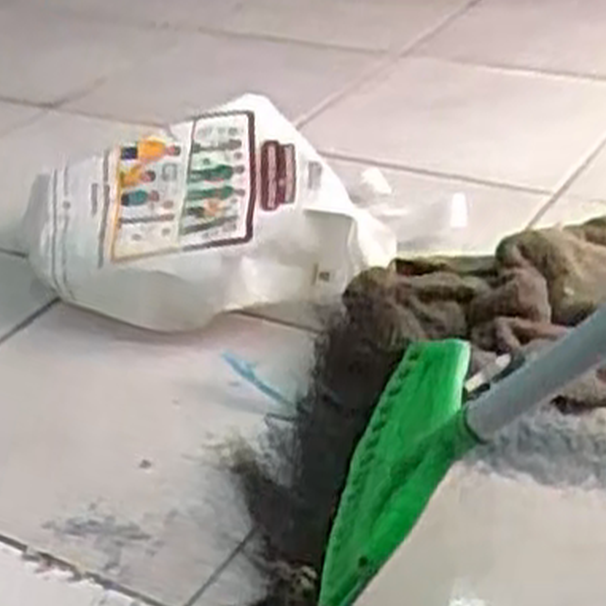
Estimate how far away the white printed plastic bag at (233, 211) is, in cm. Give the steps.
Edges: (43, 283), (335, 172)
True span ~ 26.4 cm
Span in pixels = sqrt((335 - 43)**2 + (283 - 172)**2) = 312 px
Focal length ~ 1170 px
Distance = focal length * true span / span in pixels = 1170 * 26.4 / 312 = 99.0 cm
